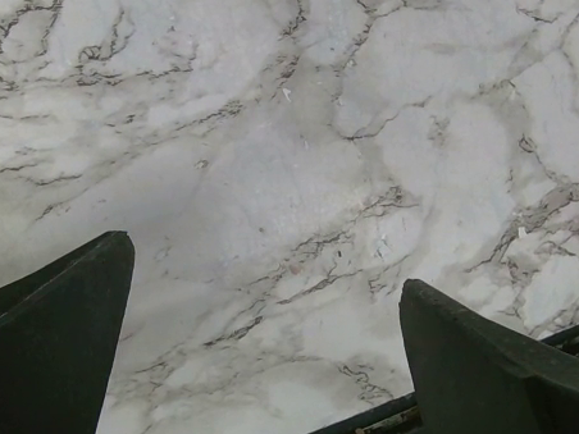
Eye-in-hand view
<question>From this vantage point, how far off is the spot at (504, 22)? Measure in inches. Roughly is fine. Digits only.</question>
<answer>11</answer>
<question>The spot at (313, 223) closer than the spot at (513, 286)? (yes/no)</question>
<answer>yes</answer>
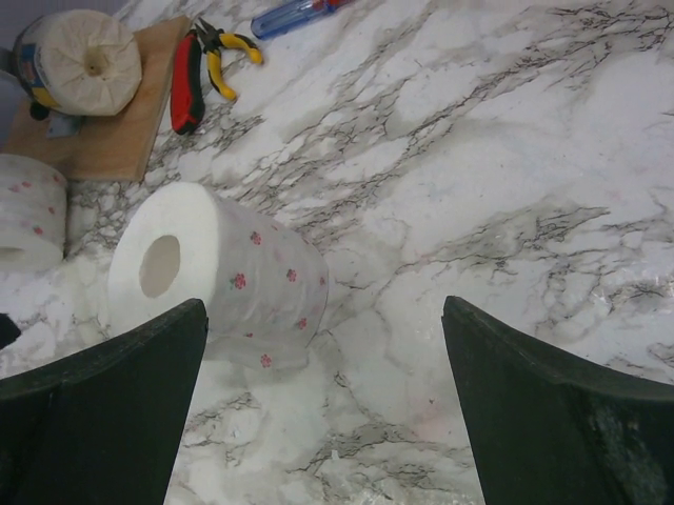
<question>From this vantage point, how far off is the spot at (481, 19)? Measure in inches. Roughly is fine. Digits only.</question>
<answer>12</answer>
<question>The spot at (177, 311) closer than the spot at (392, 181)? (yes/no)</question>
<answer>yes</answer>
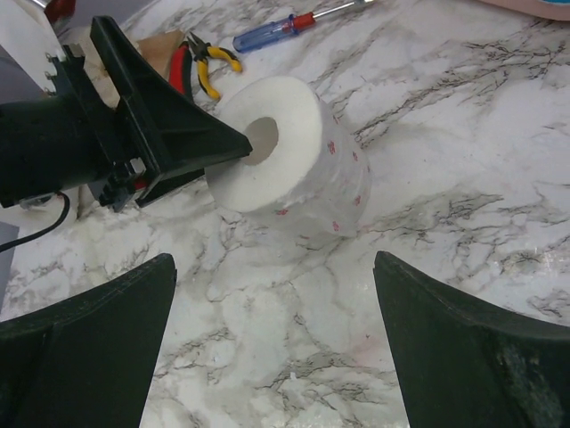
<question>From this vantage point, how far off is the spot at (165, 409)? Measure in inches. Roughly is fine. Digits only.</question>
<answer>15</answer>
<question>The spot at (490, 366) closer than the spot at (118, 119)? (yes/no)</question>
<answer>yes</answer>
